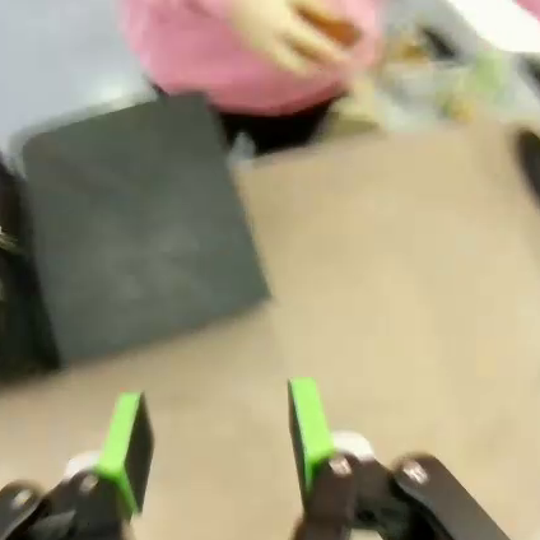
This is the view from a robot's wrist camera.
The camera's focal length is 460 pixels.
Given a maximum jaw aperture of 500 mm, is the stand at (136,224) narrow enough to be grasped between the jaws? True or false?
True
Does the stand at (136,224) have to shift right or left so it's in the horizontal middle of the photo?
Right
